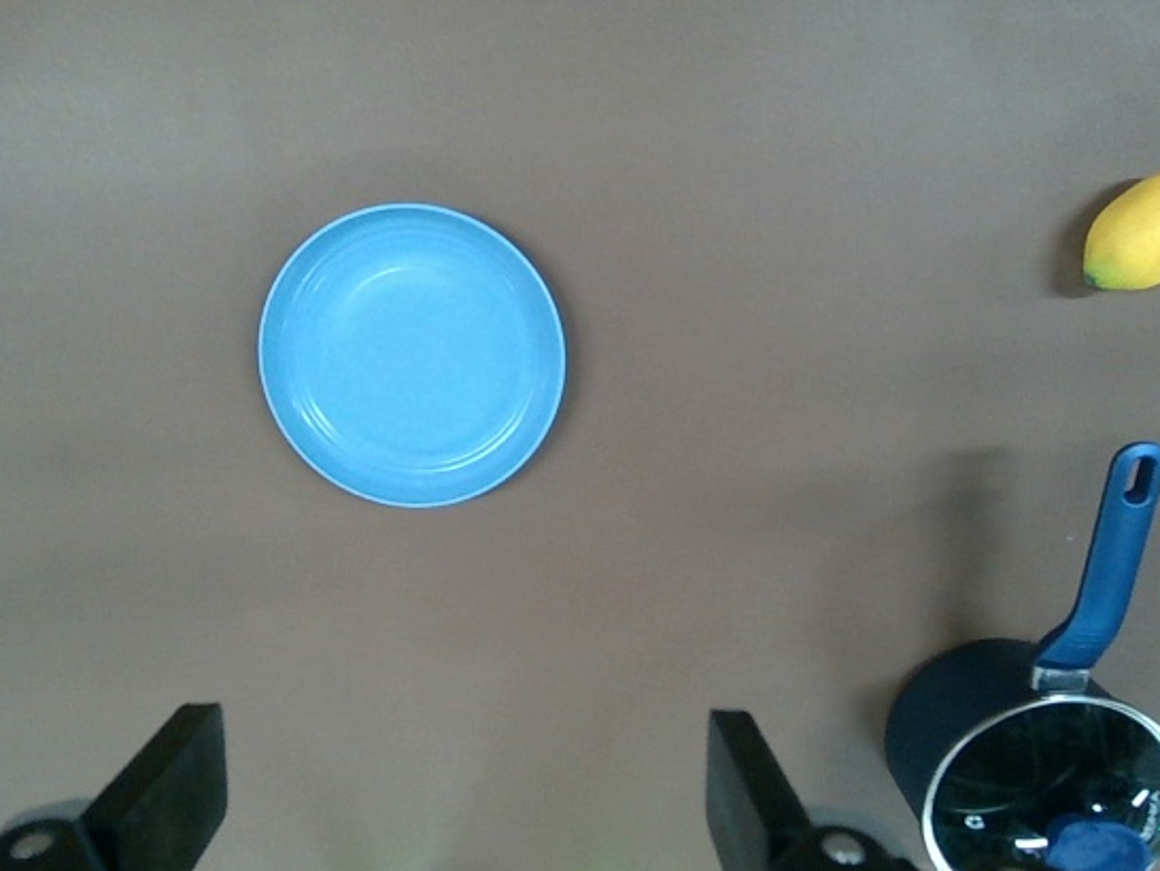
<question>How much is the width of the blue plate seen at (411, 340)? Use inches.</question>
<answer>The blue plate seen at (411, 340) has a width of 7.9 in.</answer>
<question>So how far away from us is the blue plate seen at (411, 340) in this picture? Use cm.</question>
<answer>The blue plate seen at (411, 340) is at a depth of 54.8 cm.</answer>
